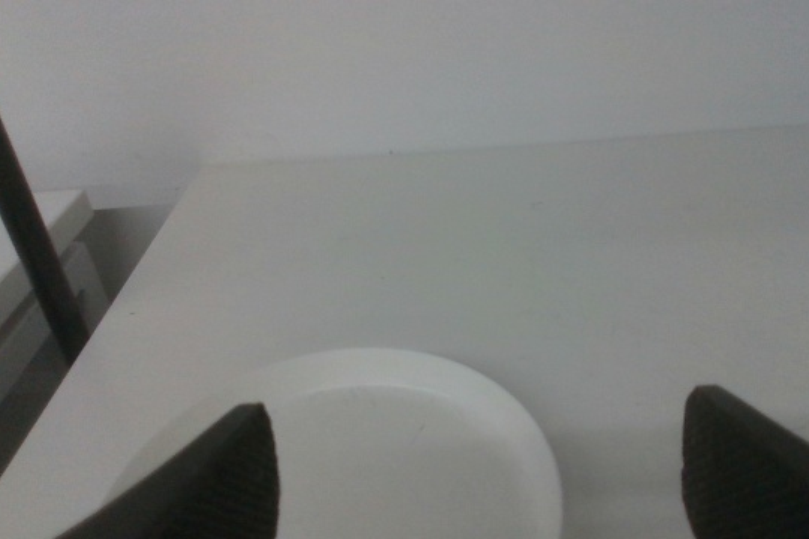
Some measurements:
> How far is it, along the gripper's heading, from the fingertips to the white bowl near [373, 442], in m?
0.164 meters
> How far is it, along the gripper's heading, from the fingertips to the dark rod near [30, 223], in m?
0.268 meters
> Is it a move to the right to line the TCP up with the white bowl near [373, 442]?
no
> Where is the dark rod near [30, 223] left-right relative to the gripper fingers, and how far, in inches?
left: 9.7 inches
